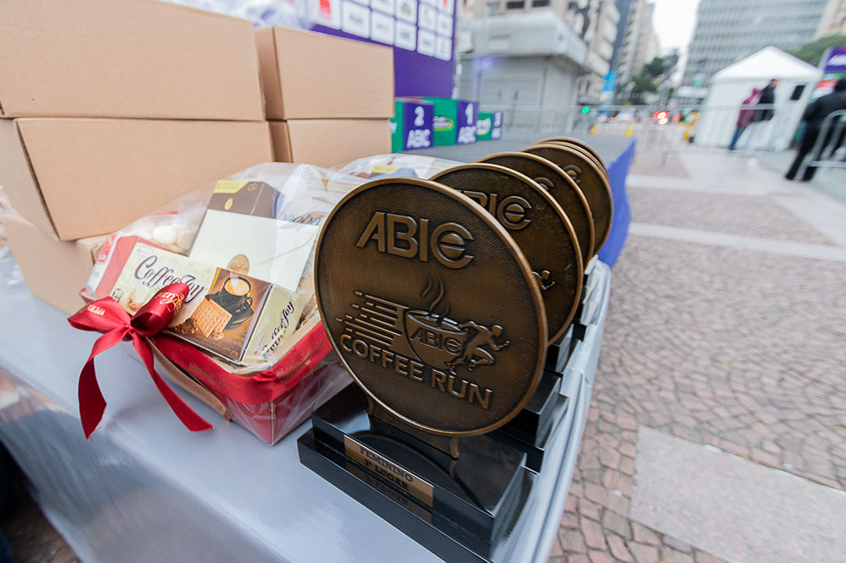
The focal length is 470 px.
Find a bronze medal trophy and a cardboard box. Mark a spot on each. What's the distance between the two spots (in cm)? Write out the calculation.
Bronze medal trophy: at (447, 346), depth ≈ 30.7 cm
Cardboard box: at (323, 76), depth ≈ 74.2 cm
Difference in the image plane ≈ 40.5 cm
Depth difference = 74.2 − 30.7 = 43.5 cm
Distance = √(difference in the image plane² + depth difference²) = √(40.5² + 43.5²) = 59.4 cm
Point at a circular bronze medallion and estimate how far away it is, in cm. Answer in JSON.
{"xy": [431, 307], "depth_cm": 30.6}
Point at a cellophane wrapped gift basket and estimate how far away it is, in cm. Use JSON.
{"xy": [225, 297], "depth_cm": 40.2}
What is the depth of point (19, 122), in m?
0.45
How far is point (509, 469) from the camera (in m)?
0.33
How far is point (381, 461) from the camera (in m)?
0.34
